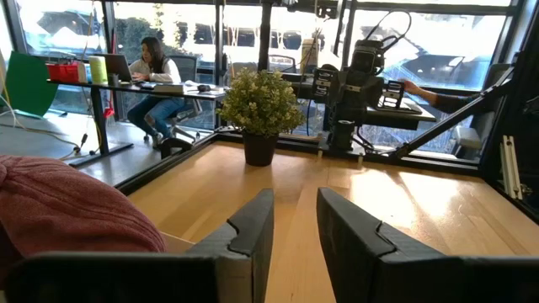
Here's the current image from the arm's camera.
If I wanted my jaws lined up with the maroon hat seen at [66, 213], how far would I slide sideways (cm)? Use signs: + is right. -12.2
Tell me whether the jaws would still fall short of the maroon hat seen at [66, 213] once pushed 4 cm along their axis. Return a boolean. False
